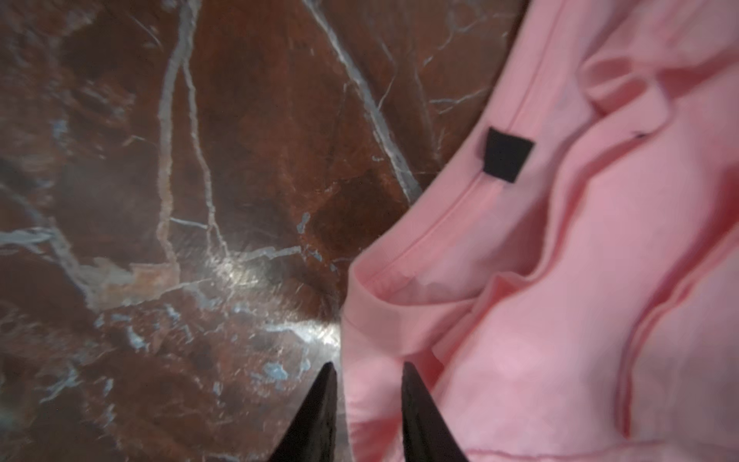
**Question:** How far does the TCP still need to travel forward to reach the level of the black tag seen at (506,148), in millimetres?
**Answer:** roughly 39 millimetres

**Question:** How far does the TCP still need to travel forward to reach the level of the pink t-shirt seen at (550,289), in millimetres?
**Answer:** roughly 19 millimetres

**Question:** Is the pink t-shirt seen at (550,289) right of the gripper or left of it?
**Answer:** right

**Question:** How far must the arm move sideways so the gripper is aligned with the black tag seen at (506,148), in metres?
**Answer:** 0.054 metres right

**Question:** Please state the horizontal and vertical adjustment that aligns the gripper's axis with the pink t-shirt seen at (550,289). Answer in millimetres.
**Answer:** 73 millimetres right, 23 millimetres up

